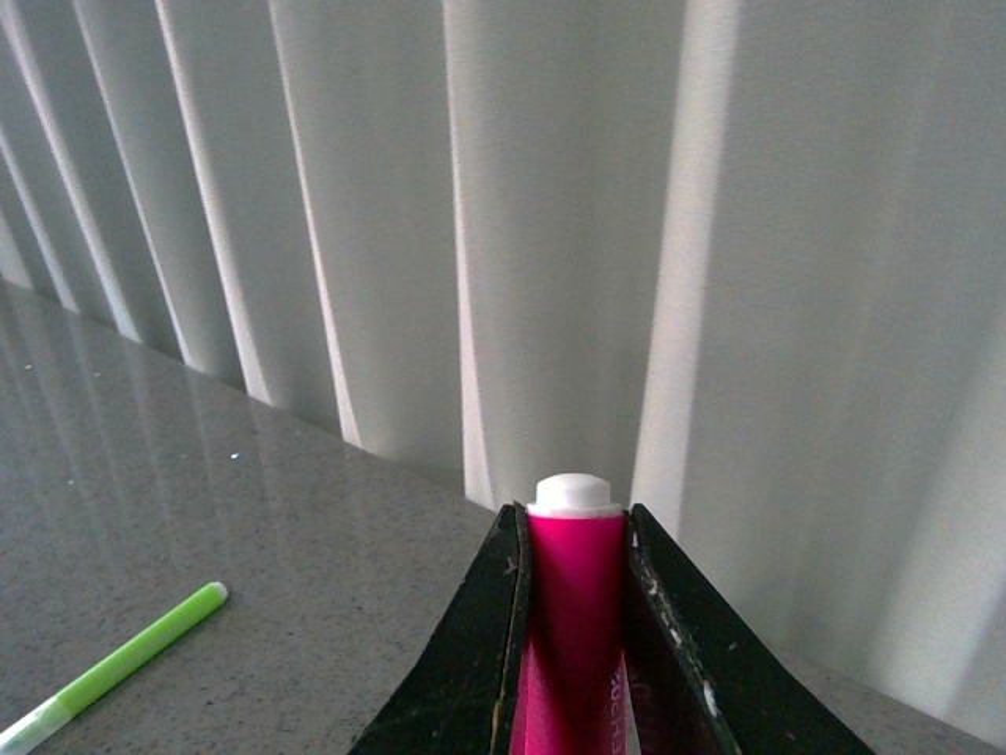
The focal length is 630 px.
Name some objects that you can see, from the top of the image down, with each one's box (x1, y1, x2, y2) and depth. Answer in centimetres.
1. white curtain: [0, 0, 1006, 746]; 29.4 cm
2. green marker: [0, 582, 228, 755]; 32.2 cm

